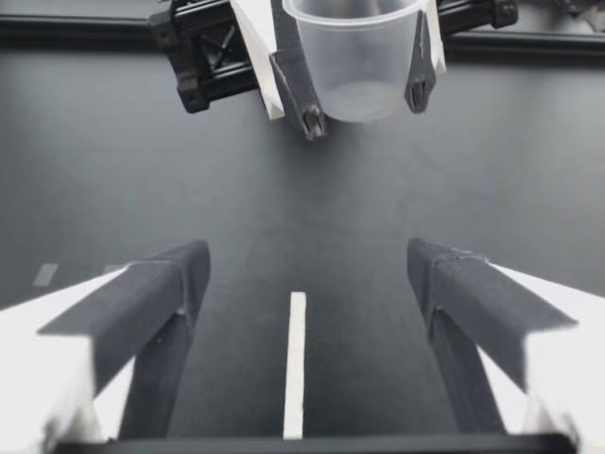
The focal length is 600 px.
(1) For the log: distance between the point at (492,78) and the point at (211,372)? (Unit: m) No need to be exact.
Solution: About 0.37 metres.
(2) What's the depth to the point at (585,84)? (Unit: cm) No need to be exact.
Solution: The camera is 53 centimetres from the point at (585,84).
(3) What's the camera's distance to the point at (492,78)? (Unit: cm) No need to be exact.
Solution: I'd estimate 53 centimetres.
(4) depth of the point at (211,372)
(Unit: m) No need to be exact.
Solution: Looks like 0.31 metres.
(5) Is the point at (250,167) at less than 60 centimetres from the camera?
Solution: yes
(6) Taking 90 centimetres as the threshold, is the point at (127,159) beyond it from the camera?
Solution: no
